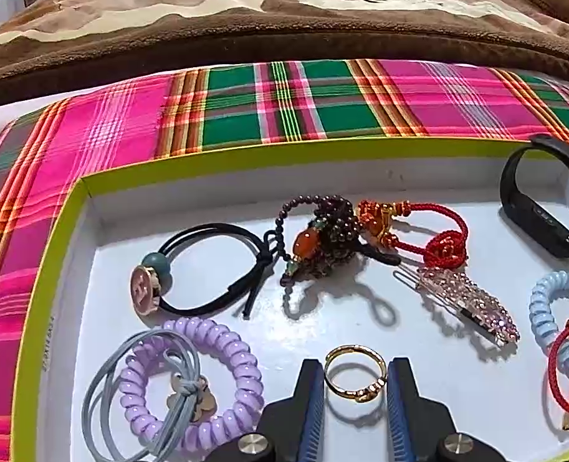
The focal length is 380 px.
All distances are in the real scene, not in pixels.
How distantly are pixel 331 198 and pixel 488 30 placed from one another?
440 millimetres

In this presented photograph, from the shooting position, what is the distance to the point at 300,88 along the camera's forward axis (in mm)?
272

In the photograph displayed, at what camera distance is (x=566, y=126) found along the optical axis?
251 mm

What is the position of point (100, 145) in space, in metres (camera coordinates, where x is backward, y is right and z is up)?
(-0.241, -0.130, 0.061)

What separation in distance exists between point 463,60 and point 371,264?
0.383 metres

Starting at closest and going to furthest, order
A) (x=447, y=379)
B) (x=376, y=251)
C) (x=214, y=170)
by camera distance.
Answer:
(x=447, y=379) < (x=376, y=251) < (x=214, y=170)

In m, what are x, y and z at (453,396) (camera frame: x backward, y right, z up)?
(-0.122, 0.061, -0.061)

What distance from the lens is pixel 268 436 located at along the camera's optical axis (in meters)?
0.080

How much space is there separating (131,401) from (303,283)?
0.274 feet

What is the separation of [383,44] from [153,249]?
36.8 centimetres

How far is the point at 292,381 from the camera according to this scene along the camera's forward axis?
13.1 cm

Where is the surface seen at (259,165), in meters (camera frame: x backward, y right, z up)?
(-0.178, -0.012, 0.030)

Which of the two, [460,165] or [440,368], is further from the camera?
[460,165]

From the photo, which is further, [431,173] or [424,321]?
[431,173]

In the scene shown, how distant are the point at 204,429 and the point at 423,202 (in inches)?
5.79

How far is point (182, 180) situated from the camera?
0.177 meters

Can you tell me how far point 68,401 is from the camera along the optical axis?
125mm

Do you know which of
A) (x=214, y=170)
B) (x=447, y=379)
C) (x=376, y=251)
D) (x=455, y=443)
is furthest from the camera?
(x=214, y=170)

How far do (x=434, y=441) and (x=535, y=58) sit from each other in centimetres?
53.5

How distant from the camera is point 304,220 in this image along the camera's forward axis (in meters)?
0.182

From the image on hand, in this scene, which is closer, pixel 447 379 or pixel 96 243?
pixel 447 379

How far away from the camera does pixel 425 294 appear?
0.152 meters

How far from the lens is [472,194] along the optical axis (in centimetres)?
19.0
